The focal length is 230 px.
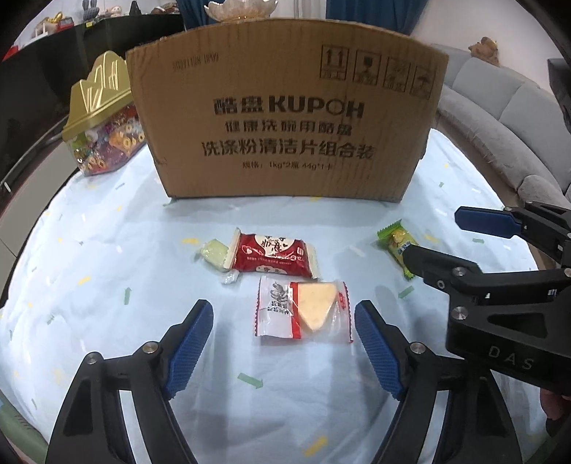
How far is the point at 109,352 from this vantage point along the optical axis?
0.11 meters

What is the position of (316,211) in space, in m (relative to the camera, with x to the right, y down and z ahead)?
(0.027, -0.018, 0.193)

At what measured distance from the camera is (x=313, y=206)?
0.20m

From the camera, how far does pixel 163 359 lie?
0.211 ft

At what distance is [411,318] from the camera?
0.13 m

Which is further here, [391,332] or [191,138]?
[191,138]

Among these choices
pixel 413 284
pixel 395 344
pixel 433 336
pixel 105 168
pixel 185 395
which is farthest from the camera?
pixel 105 168

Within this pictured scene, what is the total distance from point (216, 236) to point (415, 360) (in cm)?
15.9

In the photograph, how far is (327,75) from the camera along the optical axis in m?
0.12

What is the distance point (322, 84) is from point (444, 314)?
0.599 feet

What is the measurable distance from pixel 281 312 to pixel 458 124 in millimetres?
1189

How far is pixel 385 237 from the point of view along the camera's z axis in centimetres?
16.3

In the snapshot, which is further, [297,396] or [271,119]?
[271,119]

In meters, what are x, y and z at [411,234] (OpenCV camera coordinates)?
(0.111, 0.001, 0.176)

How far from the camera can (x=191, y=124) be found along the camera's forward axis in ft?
0.47

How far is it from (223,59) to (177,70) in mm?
33

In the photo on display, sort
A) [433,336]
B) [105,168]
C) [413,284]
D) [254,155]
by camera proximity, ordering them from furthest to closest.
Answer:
[105,168]
[254,155]
[413,284]
[433,336]

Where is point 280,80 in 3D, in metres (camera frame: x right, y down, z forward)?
(-0.003, -0.098, 0.121)

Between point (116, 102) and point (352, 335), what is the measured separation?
386 millimetres

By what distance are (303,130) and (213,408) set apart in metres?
0.19

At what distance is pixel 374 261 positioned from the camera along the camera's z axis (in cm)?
16.0

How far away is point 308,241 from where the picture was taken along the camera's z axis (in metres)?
0.17

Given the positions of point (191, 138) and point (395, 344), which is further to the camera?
point (191, 138)
